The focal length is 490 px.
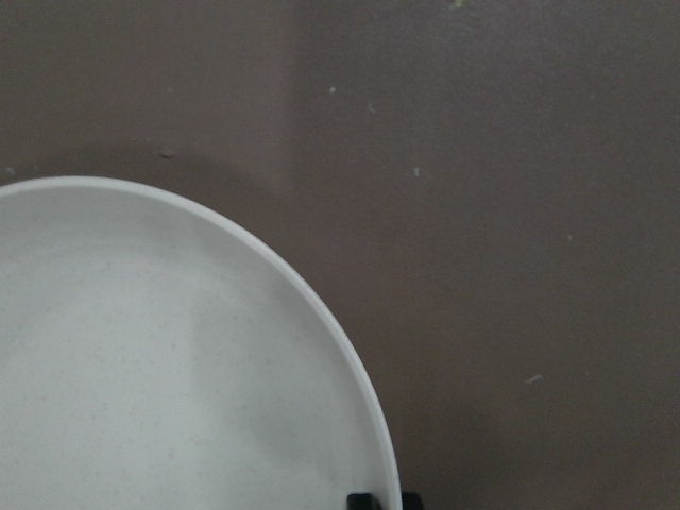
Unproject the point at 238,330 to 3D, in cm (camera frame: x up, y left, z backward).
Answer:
(-2.4, 3.1, -15.2)

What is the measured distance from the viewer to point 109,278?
0.502 ft

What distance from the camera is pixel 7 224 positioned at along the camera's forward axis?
145 millimetres

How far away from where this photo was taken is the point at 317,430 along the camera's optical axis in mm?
150

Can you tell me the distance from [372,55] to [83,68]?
0.310 ft

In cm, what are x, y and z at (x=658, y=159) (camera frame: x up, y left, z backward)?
(2.7, -9.0, -13.9)

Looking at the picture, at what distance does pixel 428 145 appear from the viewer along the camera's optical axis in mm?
147

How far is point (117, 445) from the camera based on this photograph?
0.158 meters

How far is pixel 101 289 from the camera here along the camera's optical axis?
154mm

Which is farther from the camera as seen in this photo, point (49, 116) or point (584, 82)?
point (49, 116)

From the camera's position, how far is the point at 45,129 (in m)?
0.163

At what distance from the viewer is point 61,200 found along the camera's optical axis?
14.1 centimetres

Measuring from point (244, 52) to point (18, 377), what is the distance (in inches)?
5.03

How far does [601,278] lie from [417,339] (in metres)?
0.057

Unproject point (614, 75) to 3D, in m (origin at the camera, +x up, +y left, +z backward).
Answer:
(0.050, -0.078, -0.139)

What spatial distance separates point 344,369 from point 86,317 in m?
0.084

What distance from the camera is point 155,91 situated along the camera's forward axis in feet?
0.515

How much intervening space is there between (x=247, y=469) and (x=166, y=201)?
8.7 centimetres

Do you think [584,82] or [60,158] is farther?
[60,158]

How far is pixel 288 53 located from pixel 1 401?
0.477 feet
